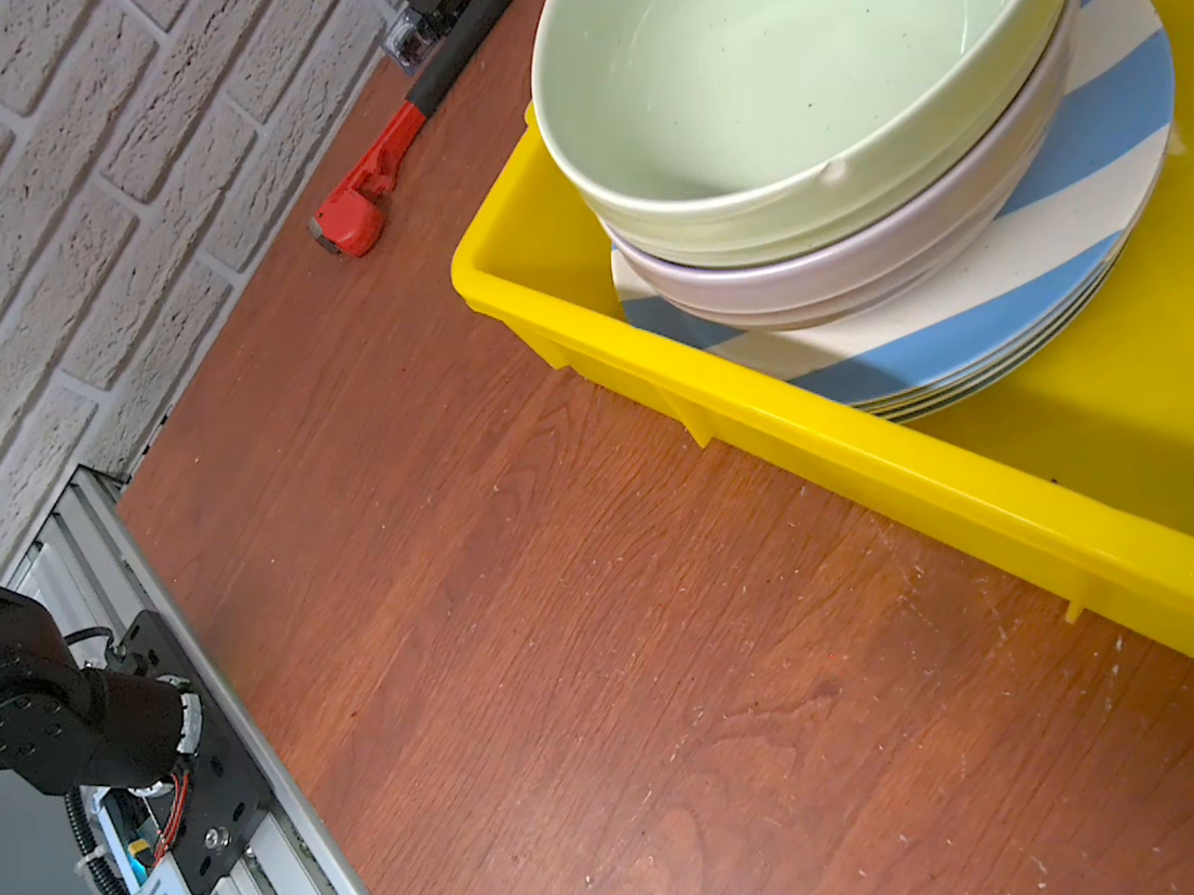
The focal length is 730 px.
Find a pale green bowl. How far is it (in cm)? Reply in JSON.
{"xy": [776, 64], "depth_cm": 26.5}
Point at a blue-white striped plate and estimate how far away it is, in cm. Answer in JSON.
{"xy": [927, 348], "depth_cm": 25.3}
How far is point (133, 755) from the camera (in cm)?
42.7
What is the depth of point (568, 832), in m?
0.324
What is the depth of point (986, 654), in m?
0.260
